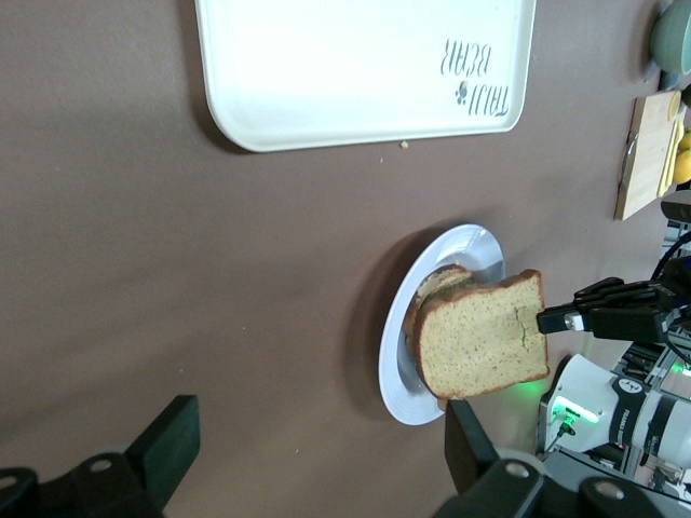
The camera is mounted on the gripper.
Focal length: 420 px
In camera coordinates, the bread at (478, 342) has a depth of 0.450 m.
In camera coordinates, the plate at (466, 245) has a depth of 0.428 m.
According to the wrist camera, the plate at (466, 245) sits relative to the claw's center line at 0.057 m up.
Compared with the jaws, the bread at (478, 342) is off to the right.
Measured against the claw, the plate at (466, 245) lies right.
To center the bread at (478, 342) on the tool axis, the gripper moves 0.149 m right and 0.048 m down.
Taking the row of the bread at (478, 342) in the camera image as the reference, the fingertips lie below it.
